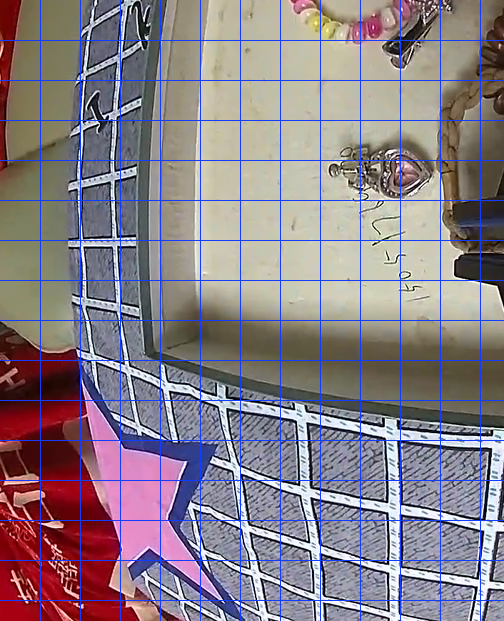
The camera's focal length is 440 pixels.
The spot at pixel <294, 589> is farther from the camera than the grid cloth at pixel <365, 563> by 3.2 cm.
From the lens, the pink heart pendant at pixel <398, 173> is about 13.9 cm away.
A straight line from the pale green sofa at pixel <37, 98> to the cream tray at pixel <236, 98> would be 51.8 cm long.
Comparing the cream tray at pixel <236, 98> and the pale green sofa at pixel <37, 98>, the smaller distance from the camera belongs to the cream tray.
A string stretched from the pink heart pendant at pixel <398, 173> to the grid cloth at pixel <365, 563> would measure 18.0 cm.
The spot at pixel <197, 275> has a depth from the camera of 21.1 cm.
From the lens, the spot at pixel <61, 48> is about 48.8 cm away.
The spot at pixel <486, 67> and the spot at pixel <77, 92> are 27.6 cm apart.
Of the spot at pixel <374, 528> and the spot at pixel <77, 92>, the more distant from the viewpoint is the spot at pixel <77, 92>.
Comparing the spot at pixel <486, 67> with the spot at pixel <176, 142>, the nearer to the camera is the spot at pixel <486, 67>.
